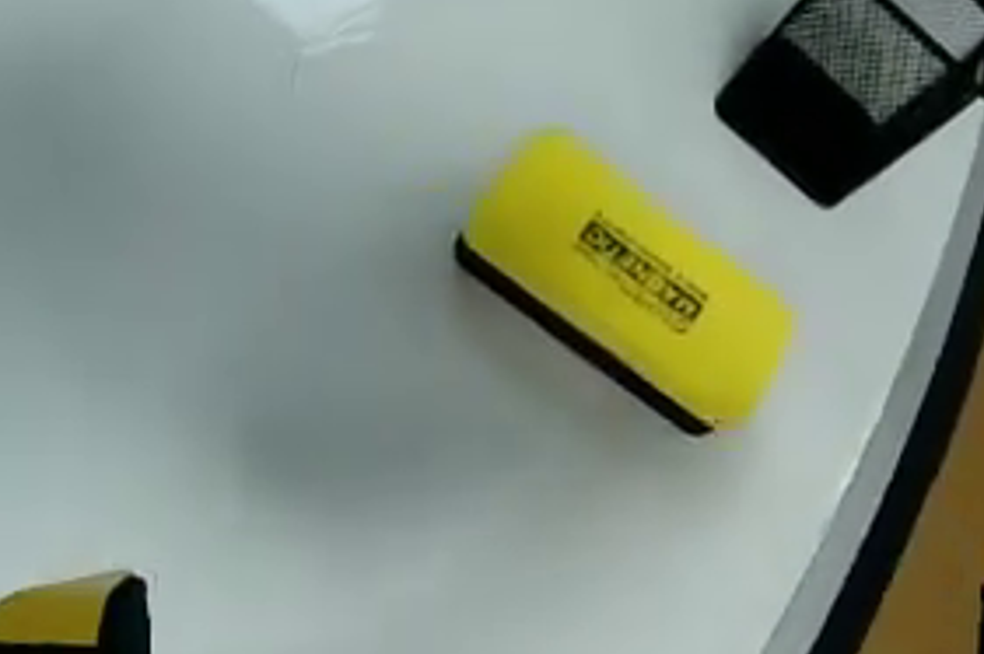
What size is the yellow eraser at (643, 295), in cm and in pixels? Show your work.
True size: about 10.8 cm
Edges: (492, 182), (764, 386)
Size in the image = sqrt((764 - 492)^2 + (386 - 182)^2) = 340 px
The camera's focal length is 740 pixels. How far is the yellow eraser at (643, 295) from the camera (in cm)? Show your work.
Depth = focal length * true size / size in the image = 740 * 10.8 / 340 = 23.5 cm
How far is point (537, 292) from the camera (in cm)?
21.9
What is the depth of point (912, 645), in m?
1.110
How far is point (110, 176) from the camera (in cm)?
20.8
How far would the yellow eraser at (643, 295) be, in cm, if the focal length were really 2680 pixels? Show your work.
Depth = focal length * true size / size in the image = 2680 * 10.8 / 340 = 85.1 cm
